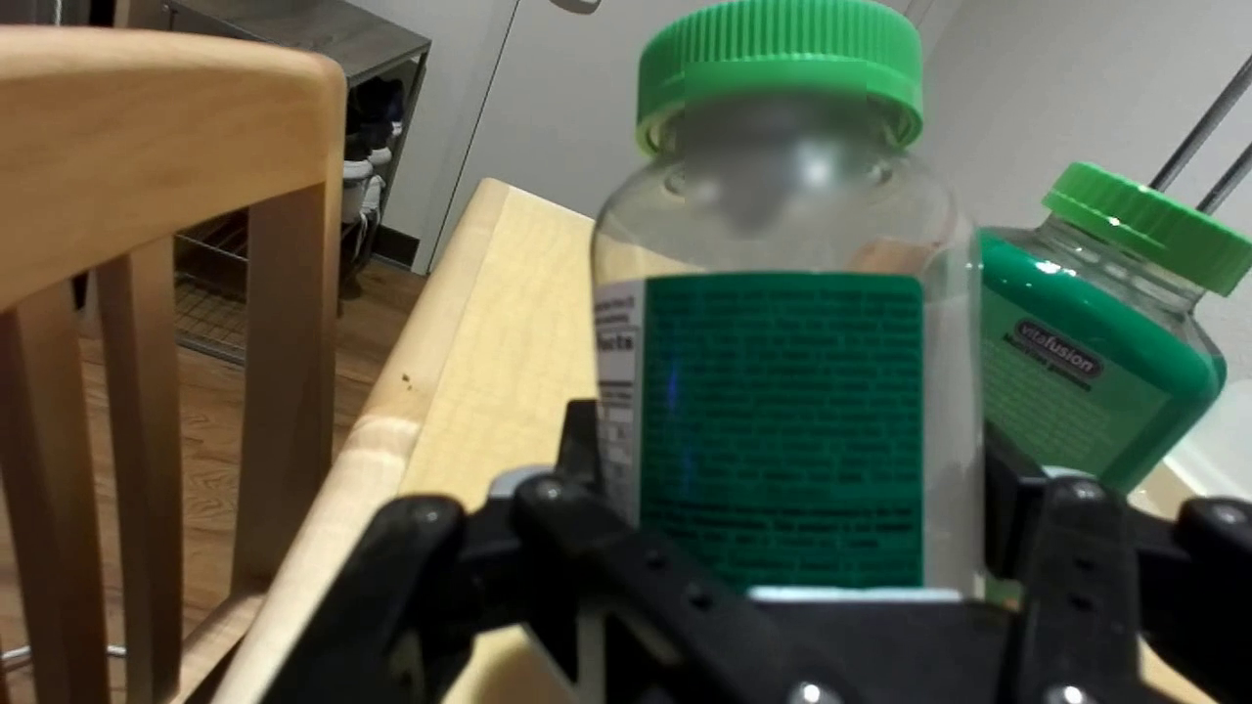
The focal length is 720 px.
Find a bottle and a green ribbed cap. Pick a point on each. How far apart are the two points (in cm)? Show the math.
Bottle: at (784, 242), depth ≈ 11.5 cm
Green ribbed cap: at (749, 45), depth ≈ 12.5 cm
Gap across the image ≈ 3.6 cm
Depth gap = 12.5 - 11.5 = 1.0 cm
Distance = sqrt(gap across the image^2 + depth gap^2) = sqrt(3.6^2 + 1.0^2) = 3.7 cm
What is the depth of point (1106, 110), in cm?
130.7
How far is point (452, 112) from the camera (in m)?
2.058
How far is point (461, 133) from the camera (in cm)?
209.1
